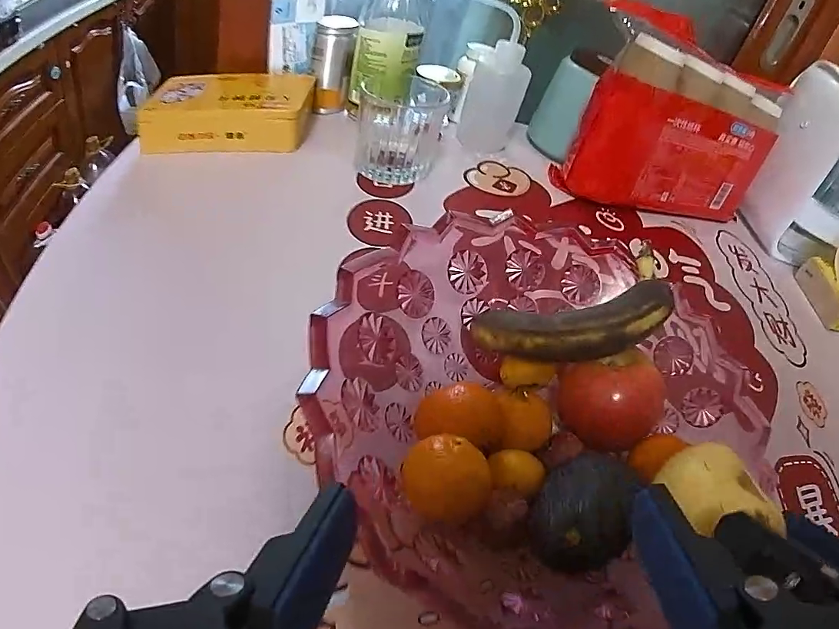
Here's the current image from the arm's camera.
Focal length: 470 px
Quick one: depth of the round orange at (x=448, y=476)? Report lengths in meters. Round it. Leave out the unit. 0.20
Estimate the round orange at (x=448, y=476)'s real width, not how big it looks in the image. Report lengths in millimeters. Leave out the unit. 39
